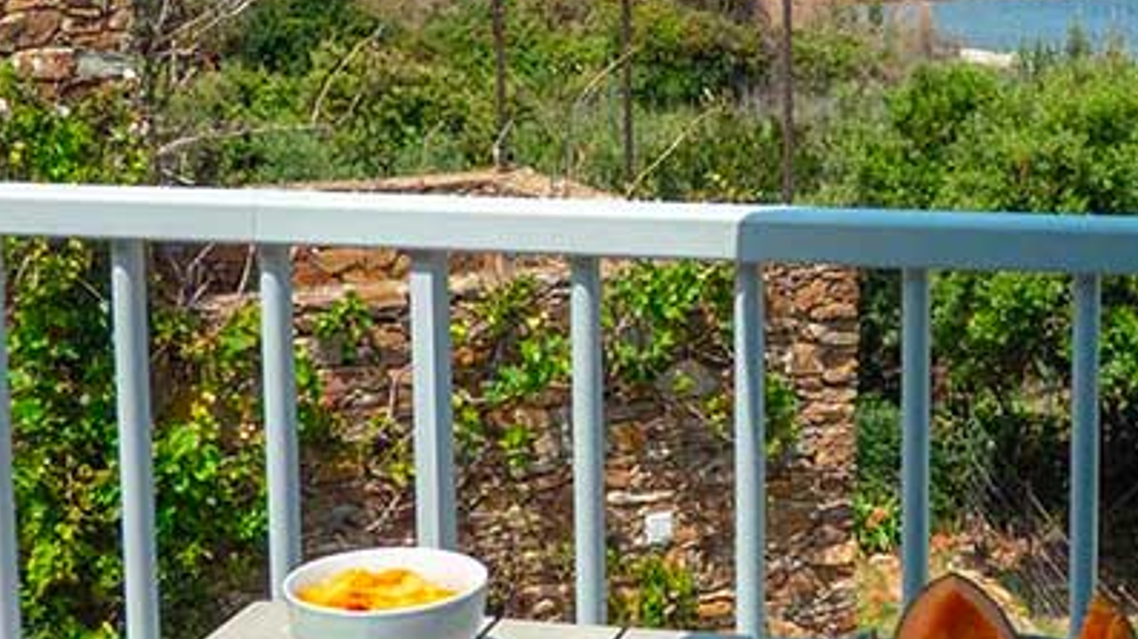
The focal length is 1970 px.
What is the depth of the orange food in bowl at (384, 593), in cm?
158.2
